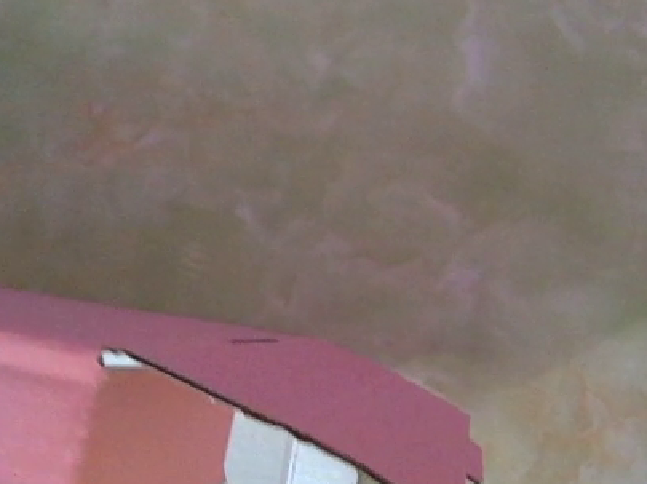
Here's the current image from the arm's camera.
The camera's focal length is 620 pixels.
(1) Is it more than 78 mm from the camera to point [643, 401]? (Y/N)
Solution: Y
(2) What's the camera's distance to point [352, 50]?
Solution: About 235 mm.
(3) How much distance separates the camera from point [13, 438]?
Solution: Depth: 98 mm.
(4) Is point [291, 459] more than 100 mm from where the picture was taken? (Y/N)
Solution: Y
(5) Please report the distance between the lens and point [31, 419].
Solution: Somewhere near 98 mm.
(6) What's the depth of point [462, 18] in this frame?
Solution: Looks like 228 mm.
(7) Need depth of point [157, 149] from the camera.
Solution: 246 mm from the camera.
